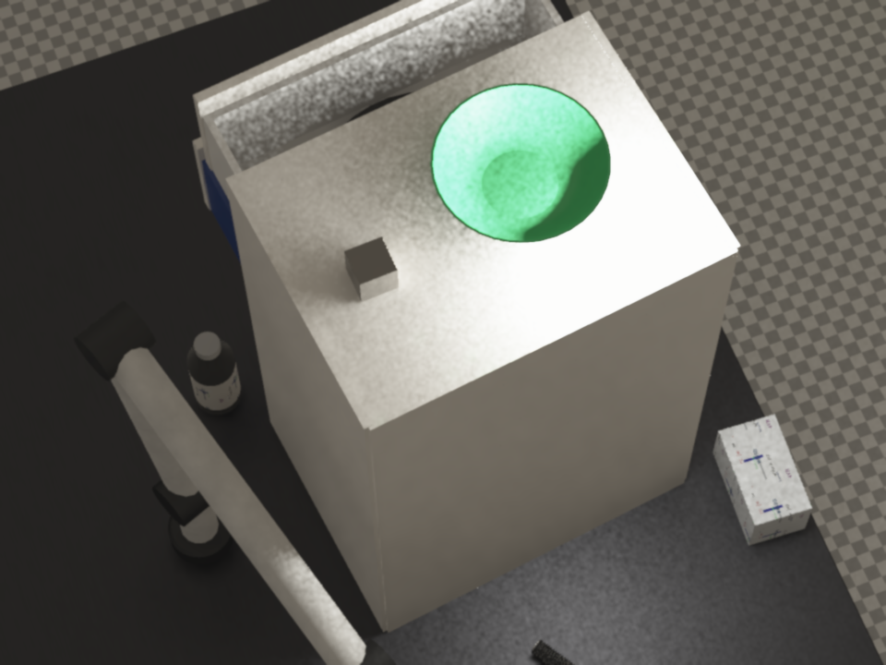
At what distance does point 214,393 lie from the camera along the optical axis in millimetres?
2899

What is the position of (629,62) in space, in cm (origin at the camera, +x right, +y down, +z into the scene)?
(31.8, -46.0, 422.4)

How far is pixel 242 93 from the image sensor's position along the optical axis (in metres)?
2.460

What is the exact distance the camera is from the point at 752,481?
9.332 ft

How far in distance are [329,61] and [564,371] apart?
1.298ft

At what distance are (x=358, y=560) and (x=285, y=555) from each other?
0.262m

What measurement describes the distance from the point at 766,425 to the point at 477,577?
379 mm

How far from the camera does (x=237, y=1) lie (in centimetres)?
427.8

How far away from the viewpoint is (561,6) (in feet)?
10.457

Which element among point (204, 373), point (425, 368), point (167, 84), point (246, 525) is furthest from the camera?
point (167, 84)

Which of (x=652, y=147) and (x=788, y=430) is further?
(x=788, y=430)

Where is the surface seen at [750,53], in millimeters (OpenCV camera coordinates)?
(525, -476, 4230)

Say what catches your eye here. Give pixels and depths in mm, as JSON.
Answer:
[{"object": "bowl", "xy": [520, 163], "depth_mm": 2388}, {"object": "bottle", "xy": [213, 374], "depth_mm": 2858}]

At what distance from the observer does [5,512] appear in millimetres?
2909

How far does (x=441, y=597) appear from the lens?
9.283 feet

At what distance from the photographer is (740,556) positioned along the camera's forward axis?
288.0 cm

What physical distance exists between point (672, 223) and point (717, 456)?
24.12 inches
